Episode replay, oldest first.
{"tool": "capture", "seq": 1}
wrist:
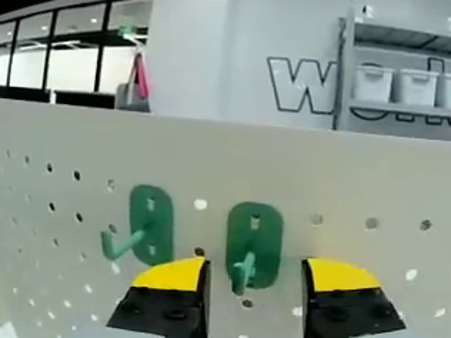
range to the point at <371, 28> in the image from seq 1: 66 in
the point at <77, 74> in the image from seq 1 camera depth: 137 in
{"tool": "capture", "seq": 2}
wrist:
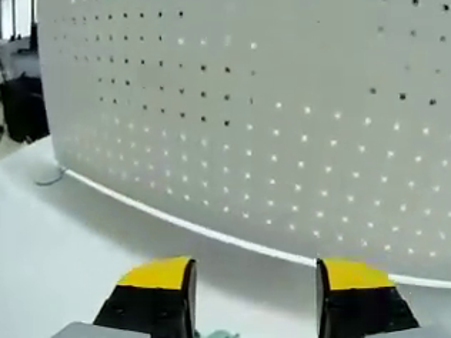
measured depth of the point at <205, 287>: 12 in
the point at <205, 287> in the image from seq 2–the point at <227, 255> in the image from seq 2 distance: 2 in
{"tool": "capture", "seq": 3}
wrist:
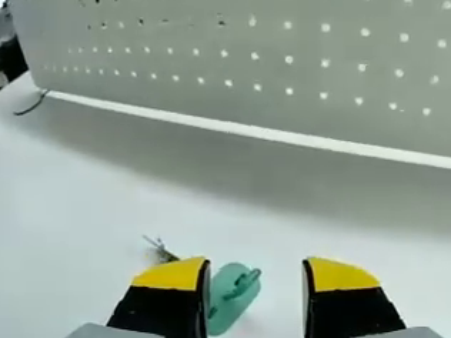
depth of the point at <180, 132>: 11 in
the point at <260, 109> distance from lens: 9 in
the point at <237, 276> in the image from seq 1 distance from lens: 5 in
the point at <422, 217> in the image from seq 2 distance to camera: 9 in
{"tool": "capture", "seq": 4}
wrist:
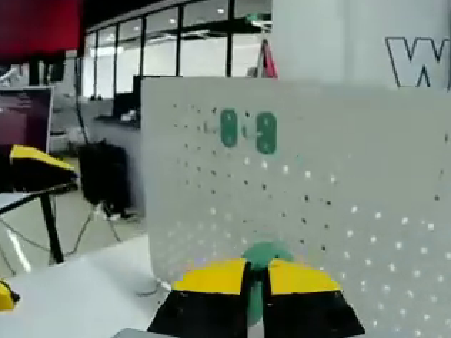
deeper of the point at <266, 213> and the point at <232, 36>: The point at <232, 36>
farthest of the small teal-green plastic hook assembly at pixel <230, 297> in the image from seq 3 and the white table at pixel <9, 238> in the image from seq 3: The white table
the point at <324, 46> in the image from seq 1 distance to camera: 89 in
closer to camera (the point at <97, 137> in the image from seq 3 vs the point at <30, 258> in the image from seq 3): The point at <30, 258> in the image from seq 3
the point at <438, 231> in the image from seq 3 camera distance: 6 in
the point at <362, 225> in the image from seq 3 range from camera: 7 in
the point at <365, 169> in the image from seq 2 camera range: 10 in
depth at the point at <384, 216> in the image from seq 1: 5 in
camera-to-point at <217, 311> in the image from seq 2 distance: 11 in
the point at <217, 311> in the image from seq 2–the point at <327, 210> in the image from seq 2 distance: 6 in
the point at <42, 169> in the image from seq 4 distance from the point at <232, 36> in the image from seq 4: 158 in
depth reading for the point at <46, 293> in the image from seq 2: 11 in
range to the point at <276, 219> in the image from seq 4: 13 in
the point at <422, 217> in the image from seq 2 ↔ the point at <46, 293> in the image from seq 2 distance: 15 in
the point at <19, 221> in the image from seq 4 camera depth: 85 in
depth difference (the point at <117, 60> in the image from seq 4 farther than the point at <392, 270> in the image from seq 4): 215 in
